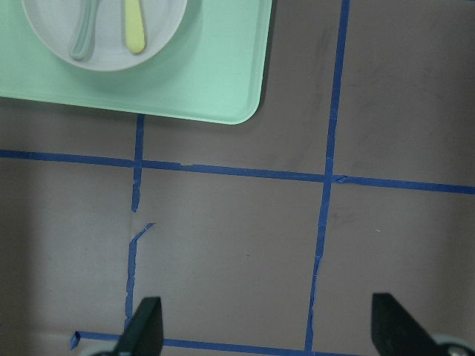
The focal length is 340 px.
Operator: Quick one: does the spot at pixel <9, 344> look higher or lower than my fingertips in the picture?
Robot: Lower.
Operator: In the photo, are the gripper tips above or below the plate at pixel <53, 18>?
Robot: Below.
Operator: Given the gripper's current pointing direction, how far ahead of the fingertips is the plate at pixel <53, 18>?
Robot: 28.5 centimeters.
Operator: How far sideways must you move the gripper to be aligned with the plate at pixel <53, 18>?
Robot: 24.3 centimeters to the left.
